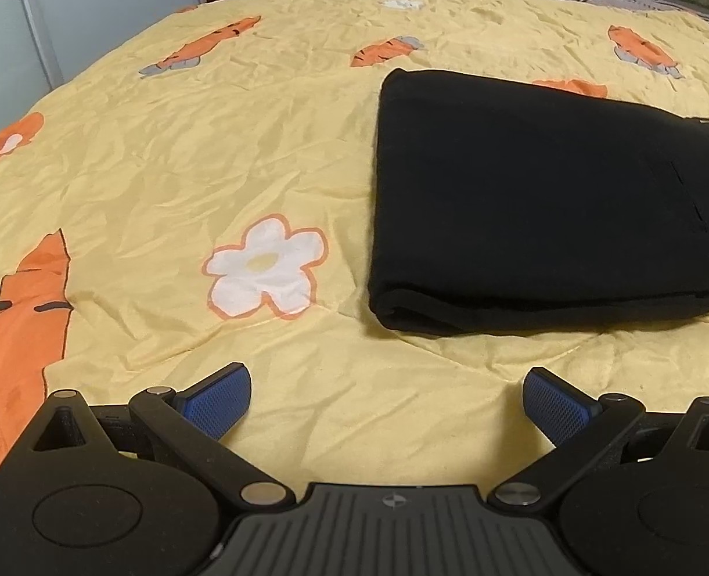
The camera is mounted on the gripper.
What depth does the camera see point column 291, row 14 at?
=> Estimated at 53.0 cm.
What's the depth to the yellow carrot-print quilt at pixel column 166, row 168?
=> Roughly 27.7 cm.
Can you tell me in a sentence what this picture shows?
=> A black gripper with blue finger pads faces a folded piece of black fabric lying on a yellow cloth printed with orange shapes and a white flower.
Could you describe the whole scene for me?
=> A wrinkled yellow cloth with orange cartoon-like prints and a white flower fills most of the view. A folded black fabric item rests on it toward the right, and a black gripper with two blue-padded fingers reaches in from the bottom. A pale bluish surface shows in the top left corner.
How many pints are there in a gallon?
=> There are eight pints in a gallon.
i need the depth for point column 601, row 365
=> 15.4 cm from the camera.
